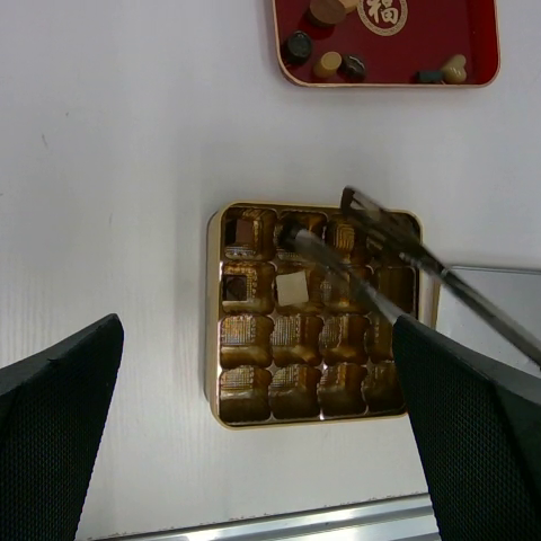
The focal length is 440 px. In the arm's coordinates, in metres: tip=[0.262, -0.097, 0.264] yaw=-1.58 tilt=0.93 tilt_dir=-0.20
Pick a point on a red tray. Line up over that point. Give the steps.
Red tray: at (432, 30)
Spot straight below the gripper: (189, 301)
Error right in the picture ≈ 0.240 m
Error up in the picture ≈ 0.273 m
Picture right, in the arm's axes = (cos(yaw), sin(yaw)) = (cos(-1.58), sin(-1.58)) = (-0.009, -1.000)
Picture up, in the arm's axes = (-sin(yaw), cos(yaw)) = (1.000, -0.009)
Move = error right · picture right + error up · picture up = 0.240 · (-0.009, -1.000) + 0.273 · (1.000, -0.009) = (0.271, -0.242) m
Target = tip + move = (0.262, -0.097) + (0.271, -0.242) = (0.533, -0.339) m
Distance to move = √(0.271² + (-0.242)²) = 0.363 m
Already lined up (within 0.02 m)? 0.363 ≥ 0.02, so no
